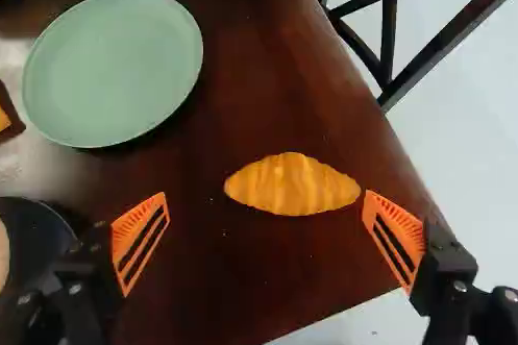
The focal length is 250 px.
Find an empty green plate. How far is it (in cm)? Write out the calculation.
Location: (113, 67)
Edge pixels: (22, 96), (201, 41)
Size in pixels = √((201 - 22)² + (96 - 41)²) = 187 px
True size ≈ 25.6 cm
Distance from the camera = focal length · true size / size in pixels = 250 · 25.6 / 187 = 34.2 cm
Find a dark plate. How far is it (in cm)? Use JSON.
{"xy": [63, 236], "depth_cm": 27.2}
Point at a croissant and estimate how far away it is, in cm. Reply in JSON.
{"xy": [292, 186], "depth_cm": 24.4}
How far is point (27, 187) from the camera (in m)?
0.307
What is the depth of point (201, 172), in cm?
30.1
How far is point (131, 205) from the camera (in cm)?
29.2
